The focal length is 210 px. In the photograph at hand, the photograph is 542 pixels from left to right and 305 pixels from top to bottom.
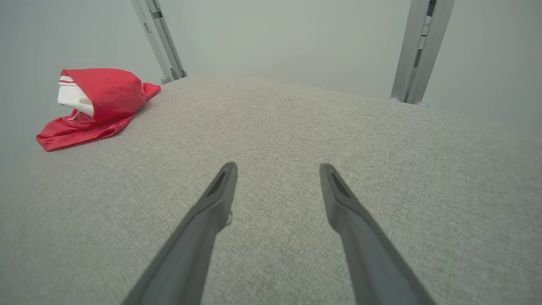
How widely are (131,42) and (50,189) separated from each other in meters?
0.800

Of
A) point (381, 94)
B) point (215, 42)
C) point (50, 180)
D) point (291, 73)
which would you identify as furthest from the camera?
point (215, 42)

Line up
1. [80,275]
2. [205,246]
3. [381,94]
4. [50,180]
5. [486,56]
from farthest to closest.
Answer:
1. [381,94]
2. [486,56]
3. [50,180]
4. [80,275]
5. [205,246]

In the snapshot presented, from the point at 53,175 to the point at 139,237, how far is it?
0.217 metres

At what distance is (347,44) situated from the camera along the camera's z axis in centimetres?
54.9

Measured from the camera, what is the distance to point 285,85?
40.1 cm

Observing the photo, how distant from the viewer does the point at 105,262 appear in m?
0.168

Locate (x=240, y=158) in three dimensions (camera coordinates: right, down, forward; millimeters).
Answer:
(-33, 7, 229)

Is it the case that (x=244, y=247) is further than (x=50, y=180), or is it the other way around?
(x=50, y=180)

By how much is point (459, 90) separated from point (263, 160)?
52.4 cm

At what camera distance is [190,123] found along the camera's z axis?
1.018 ft

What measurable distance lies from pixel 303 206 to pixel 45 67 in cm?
95.5

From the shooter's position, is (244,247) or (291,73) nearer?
(244,247)

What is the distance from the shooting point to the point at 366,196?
0.170 m

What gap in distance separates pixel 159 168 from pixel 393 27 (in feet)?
1.844

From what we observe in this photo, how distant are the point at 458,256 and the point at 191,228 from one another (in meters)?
0.161

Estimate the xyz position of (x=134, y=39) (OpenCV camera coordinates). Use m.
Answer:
(-0.554, -0.457, 0.828)

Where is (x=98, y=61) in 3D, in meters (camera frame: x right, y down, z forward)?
(-0.644, -0.338, 0.757)

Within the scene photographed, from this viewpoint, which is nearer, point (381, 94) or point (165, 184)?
point (165, 184)

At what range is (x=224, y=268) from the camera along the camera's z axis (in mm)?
147

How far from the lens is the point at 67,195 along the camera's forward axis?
0.788 feet

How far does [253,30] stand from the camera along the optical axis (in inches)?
27.13

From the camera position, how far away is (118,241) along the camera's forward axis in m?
0.180
